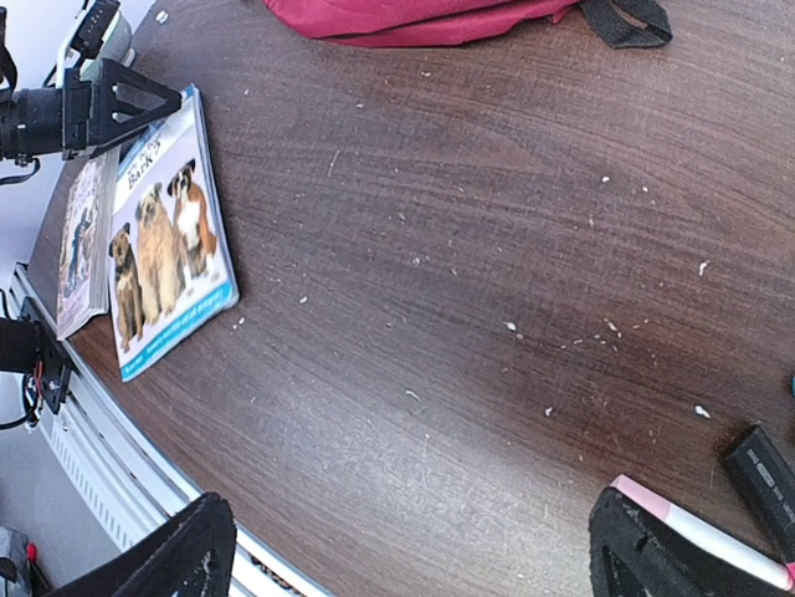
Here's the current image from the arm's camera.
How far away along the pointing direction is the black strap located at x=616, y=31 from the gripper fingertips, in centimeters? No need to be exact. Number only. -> 18
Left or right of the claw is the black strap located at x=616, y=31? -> right
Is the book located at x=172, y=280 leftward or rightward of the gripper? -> left
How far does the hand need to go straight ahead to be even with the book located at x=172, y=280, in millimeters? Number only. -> 197
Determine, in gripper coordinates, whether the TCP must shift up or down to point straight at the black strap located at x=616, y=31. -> up
